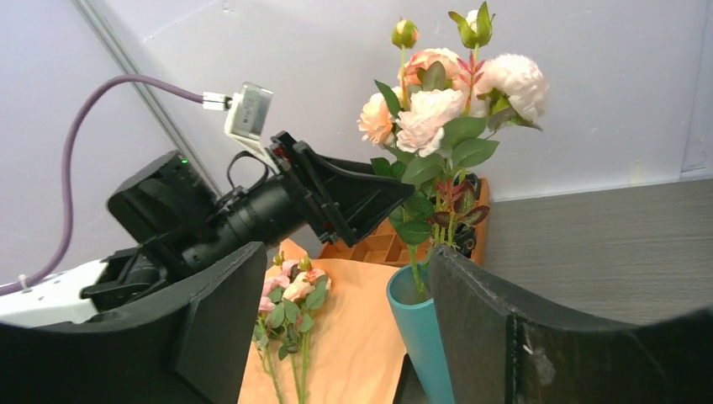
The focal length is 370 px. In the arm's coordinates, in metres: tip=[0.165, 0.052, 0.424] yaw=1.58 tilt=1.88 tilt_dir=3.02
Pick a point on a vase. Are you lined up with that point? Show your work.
Vase: at (414, 315)
Spot straight below the gripper: below the picture
Offset right in the picture ~ -0.013 m
Offset up in the picture ~ 0.145 m
Picture right, in the arm's axes = (cos(yaw), sin(yaw)) = (cos(1.58), sin(1.58)) = (-0.009, 1.000)
Picture up, in the arm's axes = (-sin(yaw), cos(yaw)) = (-1.000, -0.009)
Move = offset right * picture right + offset up * picture up = -0.013 * (-0.009, 1.000) + 0.145 * (-1.000, -0.009) = (-0.145, -0.014) m
New position = tip + move = (0.165, 0.052) + (-0.145, -0.014) = (0.020, 0.038) m
Distance to move = sqrt((-0.145)**2 + (-0.014)**2) = 0.146 m
Lined up (within 0.02 m)? 0.146 >= 0.02, so no
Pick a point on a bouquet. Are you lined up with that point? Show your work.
Bouquet: at (456, 97)
Spot straight below the gripper: below the picture
Offset right in the picture ~ 0.091 m
Offset up in the picture ~ 0.192 m
Picture right, in the arm's axes = (cos(yaw), sin(yaw)) = (cos(1.58), sin(1.58)) = (-0.009, 1.000)
Picture up, in the arm's axes = (-sin(yaw), cos(yaw)) = (-1.000, -0.009)
Move = offset right * picture right + offset up * picture up = 0.091 * (-0.009, 1.000) + 0.192 * (-1.000, -0.009) = (-0.193, 0.089) m
New position = tip + move = (0.165, 0.052) + (-0.193, 0.089) = (-0.028, 0.141) m
Distance to move = sqrt((-0.193)**2 + 0.089**2) = 0.213 m
Lined up (within 0.02 m)? 0.213 >= 0.02, so no
